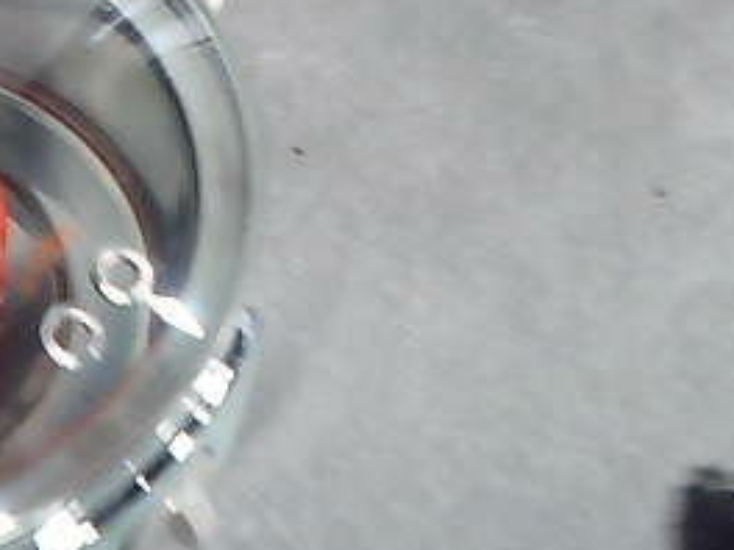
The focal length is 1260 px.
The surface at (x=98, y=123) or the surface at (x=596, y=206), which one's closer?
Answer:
That's the surface at (x=98, y=123).
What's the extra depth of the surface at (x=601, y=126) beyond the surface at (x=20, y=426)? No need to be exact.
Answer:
177 millimeters more distance.
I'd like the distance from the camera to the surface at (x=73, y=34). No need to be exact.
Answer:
406 millimeters from the camera.
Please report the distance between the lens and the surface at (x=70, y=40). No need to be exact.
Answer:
Estimated at 408 millimeters.
